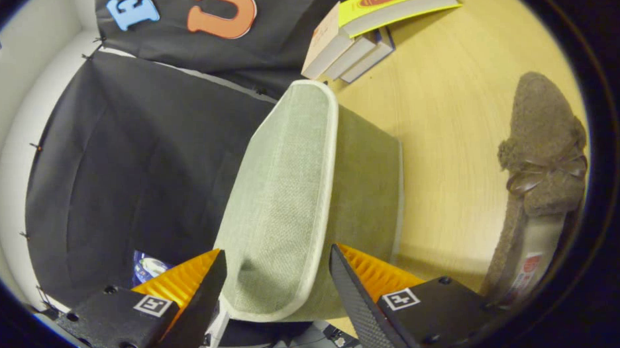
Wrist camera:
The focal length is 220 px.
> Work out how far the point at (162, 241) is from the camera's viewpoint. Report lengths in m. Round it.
Around 0.91 meters.
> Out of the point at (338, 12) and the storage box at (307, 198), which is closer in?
That's the storage box at (307, 198).
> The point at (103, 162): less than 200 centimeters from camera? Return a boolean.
true
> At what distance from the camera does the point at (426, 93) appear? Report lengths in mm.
The depth is 272 millimeters.
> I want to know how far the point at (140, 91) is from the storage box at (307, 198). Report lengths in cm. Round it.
120 centimeters or so.
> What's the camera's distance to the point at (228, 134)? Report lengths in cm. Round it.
The depth is 99 centimeters.
